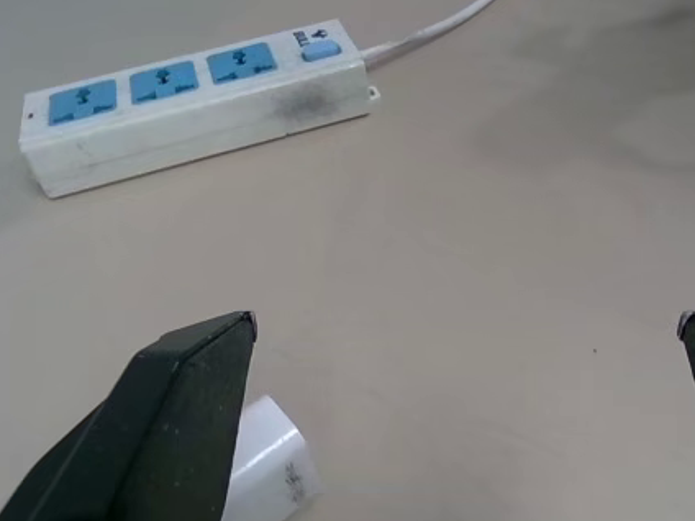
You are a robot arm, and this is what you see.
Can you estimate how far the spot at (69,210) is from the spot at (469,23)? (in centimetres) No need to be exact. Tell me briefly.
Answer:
The straight-line distance between the spot at (469,23) and the spot at (69,210) is 26 centimetres.
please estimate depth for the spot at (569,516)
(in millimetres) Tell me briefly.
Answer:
The range from the camera to the spot at (569,516) is 185 millimetres.
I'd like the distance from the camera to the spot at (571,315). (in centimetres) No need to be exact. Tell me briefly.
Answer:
Relative to the camera, the spot at (571,315) sits at a depth of 24 centimetres.
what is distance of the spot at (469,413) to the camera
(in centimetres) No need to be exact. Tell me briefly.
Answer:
The z-distance from the camera to the spot at (469,413) is 21 centimetres.
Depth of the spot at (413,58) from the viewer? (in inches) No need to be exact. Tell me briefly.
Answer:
The estimated depth of the spot at (413,58) from the camera is 15 inches.
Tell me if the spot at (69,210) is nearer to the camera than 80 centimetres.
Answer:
yes
